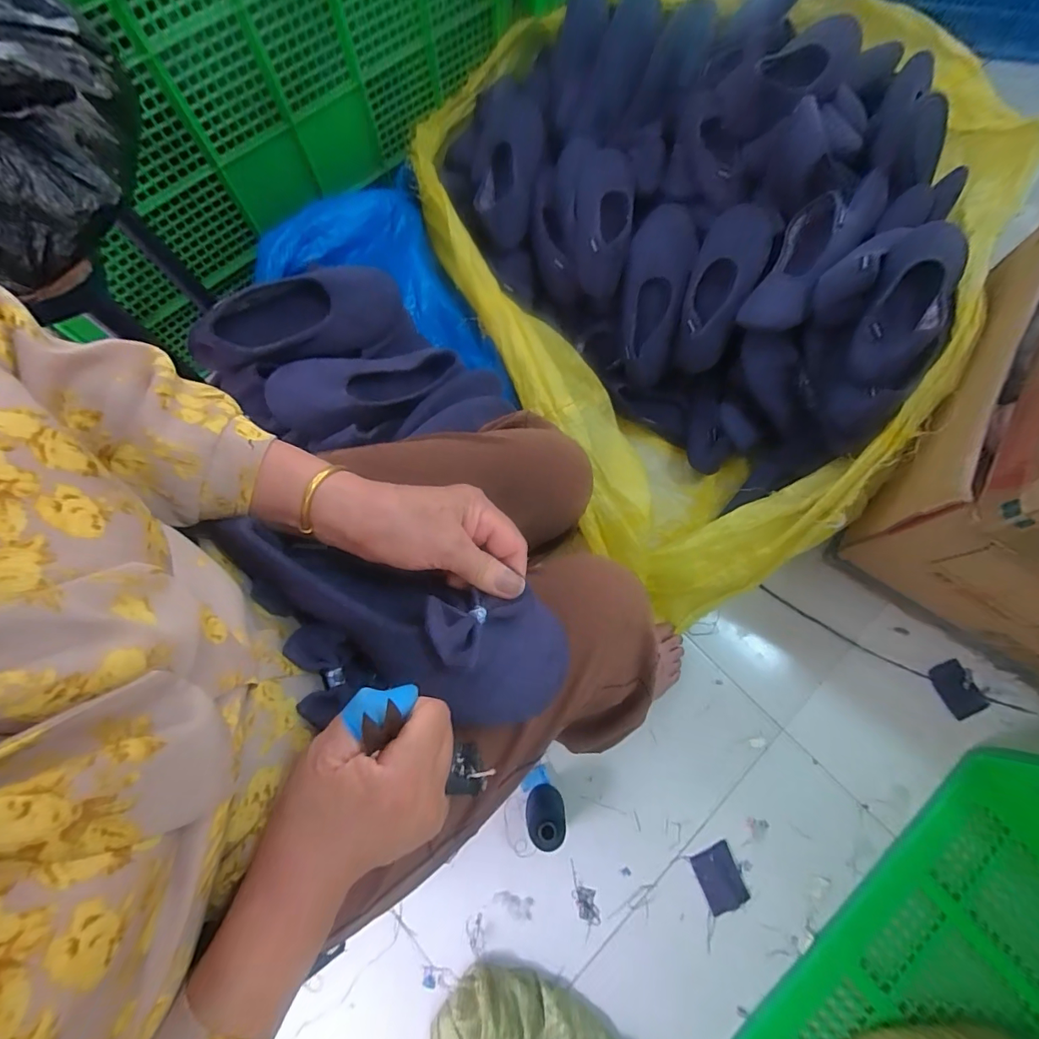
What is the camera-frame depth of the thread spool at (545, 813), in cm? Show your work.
Edge pixels: (542, 783), (550, 852)
Real span parallel to the image plane ≈ 9.9 cm
Span in the image = √((550 - 542)² + (852 - 783)²) = 69 px
Focal length ≈ 470 px
Depth = focal length · real span / span in the image = 470 · 9.9 / 69 = 67.4 cm
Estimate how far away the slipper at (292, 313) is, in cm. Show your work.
Edge pixels: (188, 342), (411, 319)
Real span parallel to the image plane ≈ 28.0 cm
Span in the image = √((411 - 188)² + (342 - 319)²) = 224 px
Depth = focal length · real span / span in the image = 470 · 28.0 / 224 = 58.8 cm
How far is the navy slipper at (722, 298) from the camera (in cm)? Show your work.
Edge pixels: (758, 206), (679, 367)
Real span parallel to the image plane ≈ 29.7 cm
Span in the image = √((758 - 679)² + (367 - 206)²) = 179 px
Depth = focal length · real span / span in the image = 470 · 29.7 / 179 = 78.0 cm
